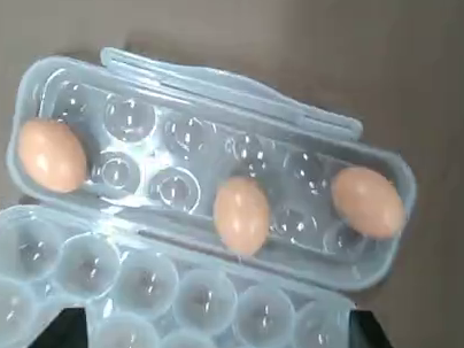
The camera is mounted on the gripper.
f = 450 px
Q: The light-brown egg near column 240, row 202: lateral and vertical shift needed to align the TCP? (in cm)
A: 0.3 right / 0.7 up
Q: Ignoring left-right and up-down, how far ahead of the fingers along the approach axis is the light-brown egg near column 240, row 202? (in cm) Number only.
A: 16.7
